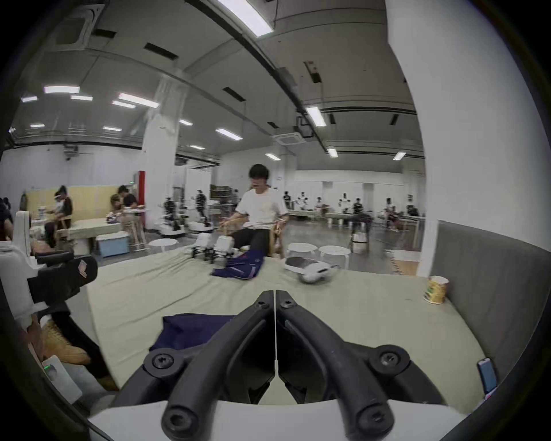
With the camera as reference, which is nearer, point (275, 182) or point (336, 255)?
point (336, 255)

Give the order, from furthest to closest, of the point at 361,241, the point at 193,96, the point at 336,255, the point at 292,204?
1. the point at 292,204
2. the point at 193,96
3. the point at 361,241
4. the point at 336,255

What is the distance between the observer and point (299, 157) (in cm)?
804.9

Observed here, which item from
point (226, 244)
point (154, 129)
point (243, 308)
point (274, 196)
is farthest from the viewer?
point (154, 129)

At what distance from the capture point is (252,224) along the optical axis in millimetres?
1696

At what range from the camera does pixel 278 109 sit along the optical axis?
5892mm

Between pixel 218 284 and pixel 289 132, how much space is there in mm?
5624

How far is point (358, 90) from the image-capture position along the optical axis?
12.413 feet

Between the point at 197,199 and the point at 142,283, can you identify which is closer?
the point at 142,283

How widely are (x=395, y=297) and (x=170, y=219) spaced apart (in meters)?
4.121

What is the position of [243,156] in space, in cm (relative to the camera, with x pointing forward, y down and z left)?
(849.1, -360.6, 177.2)

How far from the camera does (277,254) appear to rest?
1.669 metres

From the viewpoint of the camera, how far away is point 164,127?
3.440 metres

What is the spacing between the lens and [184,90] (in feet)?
11.657

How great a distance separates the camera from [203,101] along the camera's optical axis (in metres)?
4.390

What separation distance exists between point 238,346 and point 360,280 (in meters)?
0.952

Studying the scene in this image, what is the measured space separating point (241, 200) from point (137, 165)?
4118mm

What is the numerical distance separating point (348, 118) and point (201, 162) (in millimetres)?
7767

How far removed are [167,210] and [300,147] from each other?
7.076 metres

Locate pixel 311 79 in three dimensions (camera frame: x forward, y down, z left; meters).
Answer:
(4.126, -4.823, -1.221)

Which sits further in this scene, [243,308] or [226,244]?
[226,244]

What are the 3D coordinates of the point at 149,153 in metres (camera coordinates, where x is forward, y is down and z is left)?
(3.367, -1.861, 3.460)

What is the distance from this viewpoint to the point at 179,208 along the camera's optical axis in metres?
3.735
